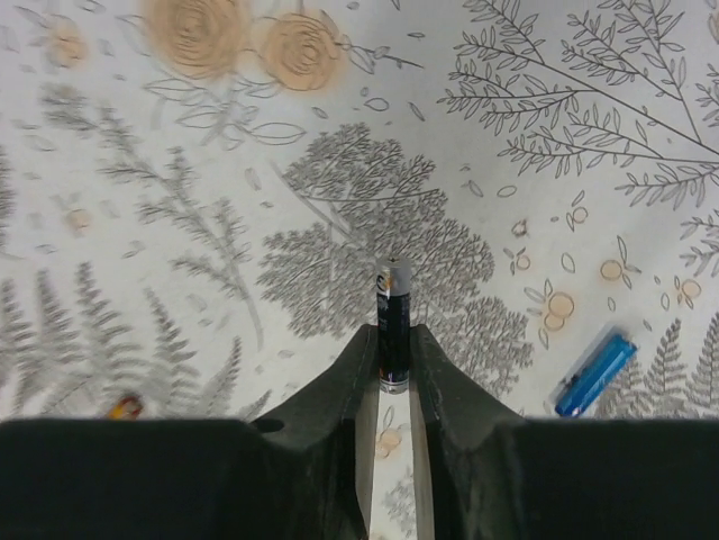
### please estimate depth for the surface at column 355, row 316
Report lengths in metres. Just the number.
0.207

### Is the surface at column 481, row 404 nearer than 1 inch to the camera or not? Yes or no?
no

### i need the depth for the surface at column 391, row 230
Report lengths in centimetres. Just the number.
19.5

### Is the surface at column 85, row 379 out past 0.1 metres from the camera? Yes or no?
yes

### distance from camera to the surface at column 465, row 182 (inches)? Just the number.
7.4

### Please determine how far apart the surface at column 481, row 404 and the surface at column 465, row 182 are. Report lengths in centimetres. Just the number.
12.0

